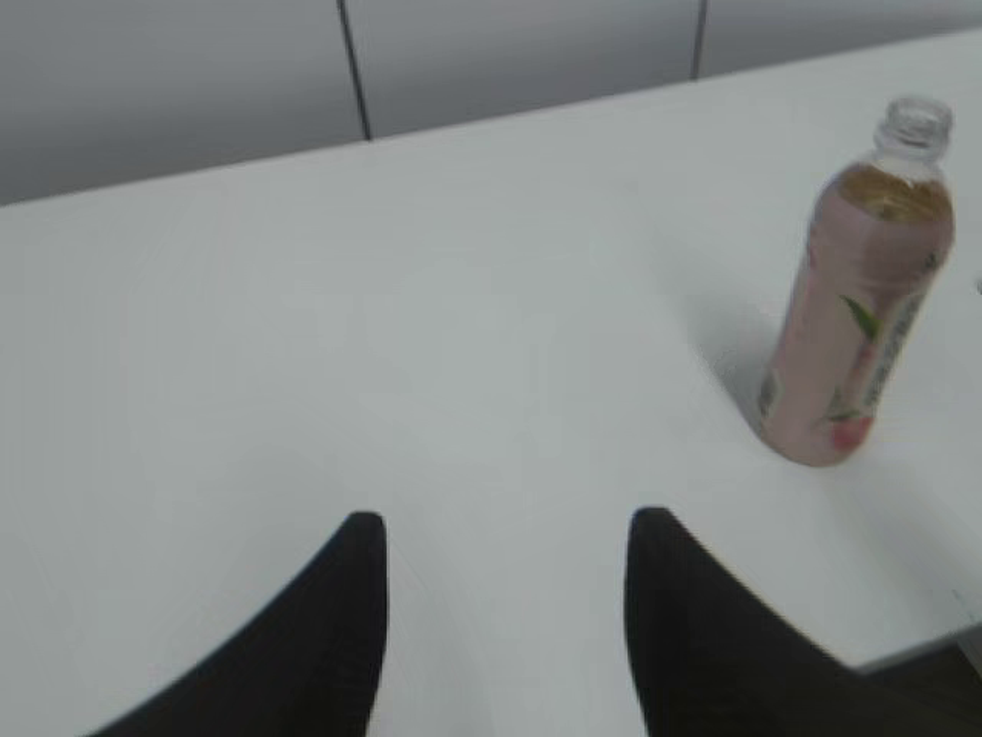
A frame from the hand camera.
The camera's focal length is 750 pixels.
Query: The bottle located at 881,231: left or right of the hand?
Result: Right.
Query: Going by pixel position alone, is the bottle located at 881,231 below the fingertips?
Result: No.
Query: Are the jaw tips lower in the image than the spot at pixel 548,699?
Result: No.
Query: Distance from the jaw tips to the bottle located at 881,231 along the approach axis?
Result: 22.9 centimeters.
